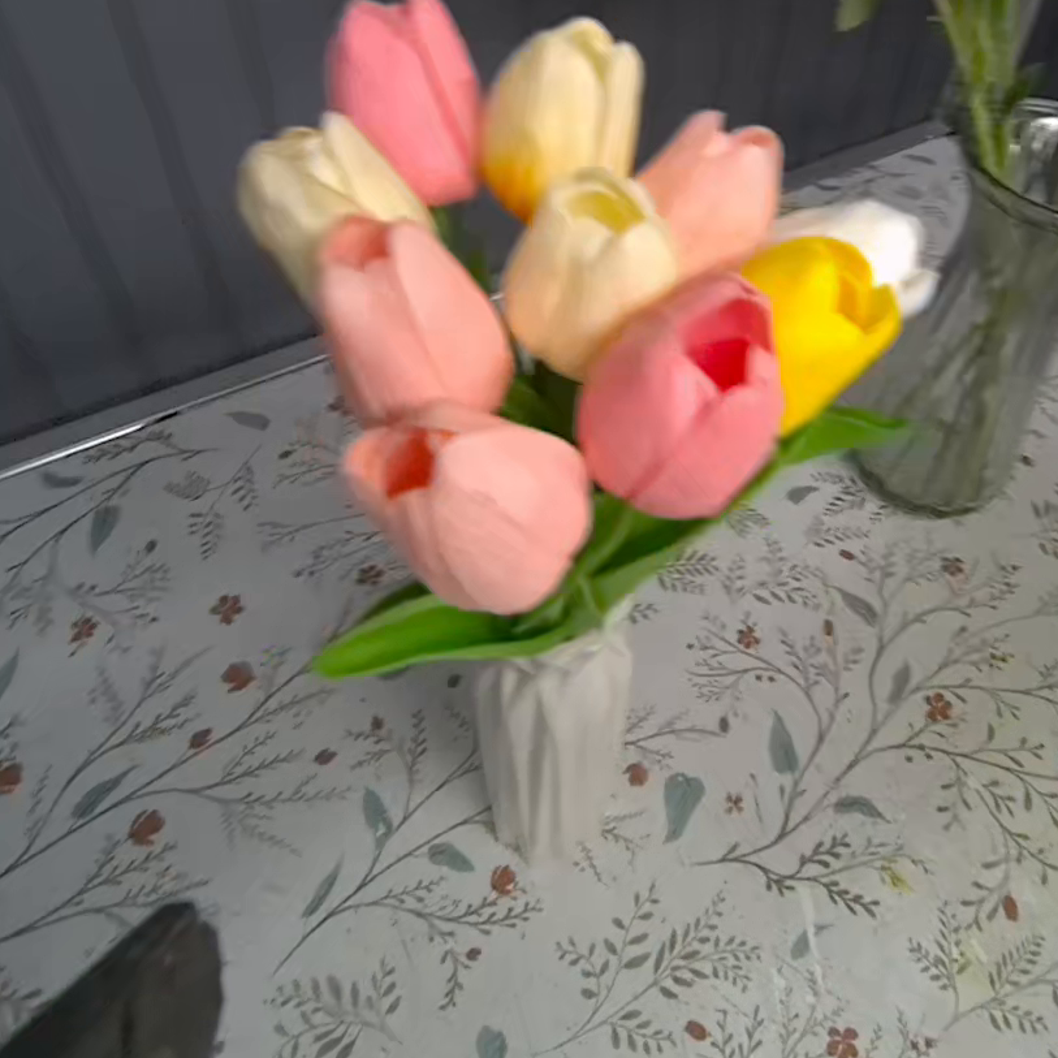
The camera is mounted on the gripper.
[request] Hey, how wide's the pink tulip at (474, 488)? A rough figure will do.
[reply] About 4 cm
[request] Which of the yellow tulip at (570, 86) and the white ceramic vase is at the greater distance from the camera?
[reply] The white ceramic vase
